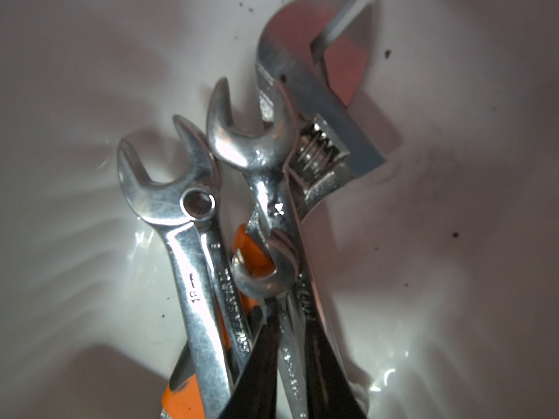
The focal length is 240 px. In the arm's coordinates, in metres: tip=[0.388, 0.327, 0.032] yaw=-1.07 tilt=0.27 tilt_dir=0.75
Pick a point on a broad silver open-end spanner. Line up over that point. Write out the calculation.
Broad silver open-end spanner: pixel (178, 205)
Spot straight below the gripper: (289, 338)
Offset right in the image ~ -0.040 m
Offset up in the image ~ 0.049 m
Image right, in the arm's axes = (cos(yaw), sin(yaw)) = (cos(-1.07), sin(-1.07)) = (0.480, -0.877)
Image up, in the arm's axes = (-sin(yaw), cos(yaw)) = (0.877, 0.480)
Move = offset right * image right + offset up * image up = -0.040 * (0.480, -0.877) + 0.049 * (0.877, 0.480) = (0.024, 0.059) m
Goal = tip + move = (0.388, 0.327) + (0.024, 0.059) = (0.412, 0.386) m
Length of the move = sqrt(0.024**2 + 0.059**2) = 0.064 m
Lined up before moving (within 0.02 m)? 0.064 >= 0.02, so no
